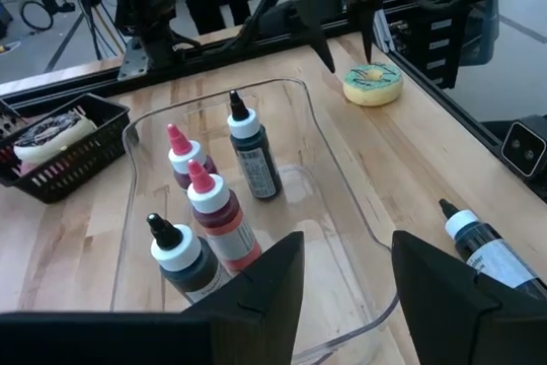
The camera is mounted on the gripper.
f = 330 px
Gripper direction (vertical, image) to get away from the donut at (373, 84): down.
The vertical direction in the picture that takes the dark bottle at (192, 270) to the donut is up.
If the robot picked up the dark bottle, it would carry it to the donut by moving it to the right in the frame.
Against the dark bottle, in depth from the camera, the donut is farther.
